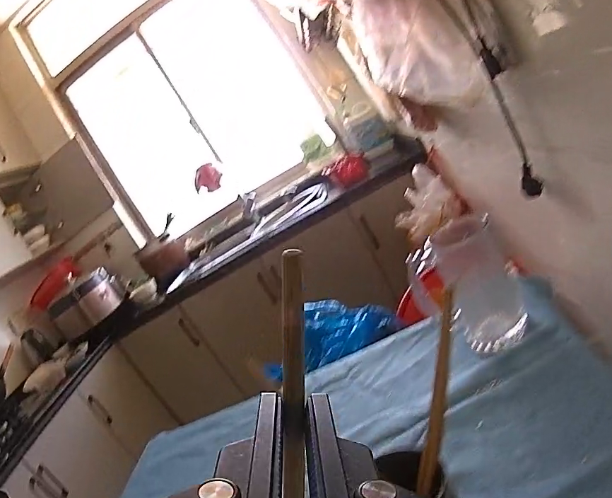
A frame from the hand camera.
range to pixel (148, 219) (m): 2.2
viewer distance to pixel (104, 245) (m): 2.1
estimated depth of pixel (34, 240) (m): 1.9
